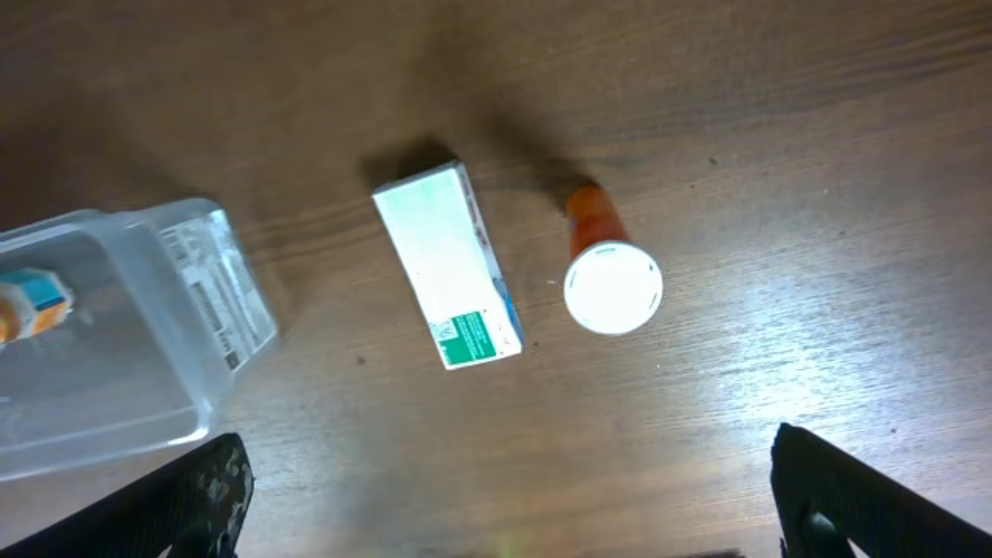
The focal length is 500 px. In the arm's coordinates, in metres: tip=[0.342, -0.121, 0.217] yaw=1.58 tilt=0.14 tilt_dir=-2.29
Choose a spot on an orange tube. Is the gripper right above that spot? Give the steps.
Orange tube: at (594, 219)
Going straight down, the gripper lands at: (531, 210)
Offset right in the picture ≈ 0.030 m
Offset up in the picture ≈ 0.014 m
Picture right, in the arm's axes = (cos(yaw), sin(yaw)) = (cos(1.58), sin(1.58)) = (-0.009, 1.000)
Picture up, in the arm's axes = (-sin(yaw), cos(yaw)) = (-1.000, -0.009)
Move = offset right × picture right + offset up × picture up = 0.030 × (-0.009, 1.000) + 0.014 × (-1.000, -0.009) = (-0.014, 0.030) m
Goal = tip + move = (0.342, -0.121) + (-0.014, 0.030) = (0.328, -0.091) m
Length of the move = √((-0.014)² + 0.030²) = 0.033 m
Lined up (within 0.02 m)? 0.033 ≥ 0.02, so no
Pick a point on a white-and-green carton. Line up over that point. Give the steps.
White-and-green carton: at (428, 210)
Going straight down, the gripper lands at: (531, 210)
Offset right in the picture ≈ -0.058 m
Offset up in the picture ≈ 0.006 m
Picture right, in the arm's axes = (cos(yaw), sin(yaw)) = (cos(1.58), sin(1.58)) = (-0.009, 1.000)
Picture up, in the arm's axes = (-sin(yaw), cos(yaw)) = (-1.000, -0.009)
Move = offset right × picture right + offset up × picture up = -0.058 × (-0.009, 1.000) + 0.006 × (-1.000, -0.009) = (-0.005, -0.058) m
Goal = tip + move = (0.342, -0.121) + (-0.005, -0.058) = (0.337, -0.179) m
Length of the move = √((-0.005)² + (-0.058)²) = 0.058 m
Lined up to begin with (within 0.02 m)? 0.058 ≥ 0.02, so no
